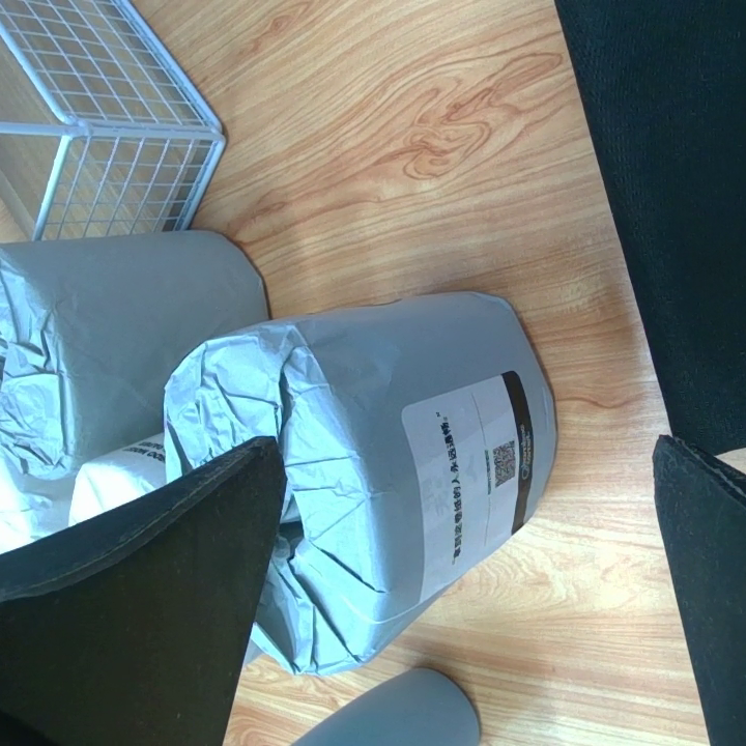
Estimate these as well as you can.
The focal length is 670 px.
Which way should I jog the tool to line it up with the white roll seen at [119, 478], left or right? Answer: left
